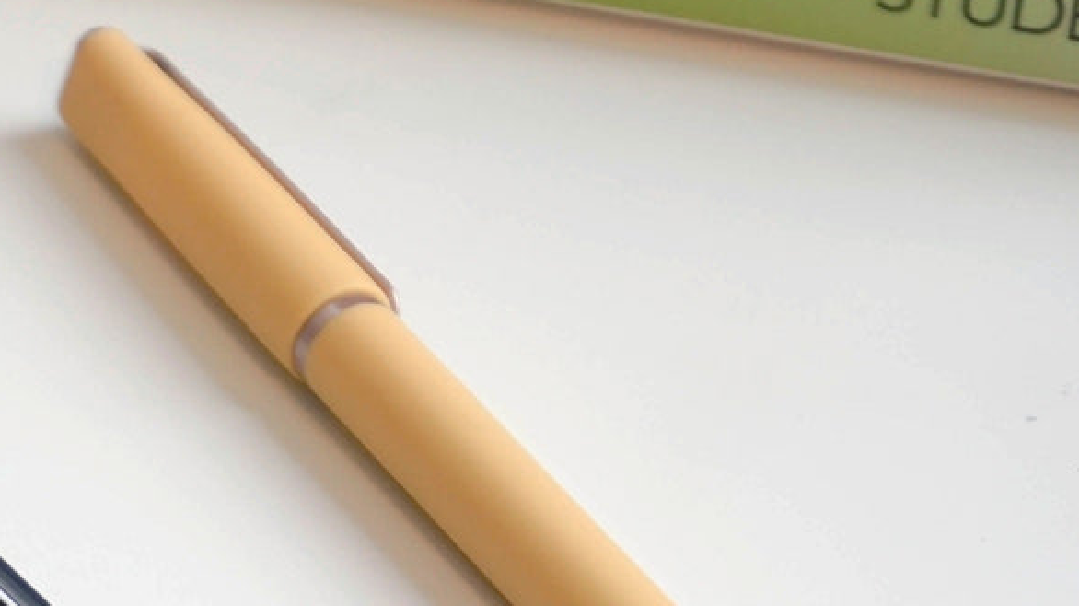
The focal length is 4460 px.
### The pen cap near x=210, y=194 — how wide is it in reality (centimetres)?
1.4

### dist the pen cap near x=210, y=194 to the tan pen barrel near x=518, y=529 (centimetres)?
6.7

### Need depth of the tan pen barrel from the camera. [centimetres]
47.4

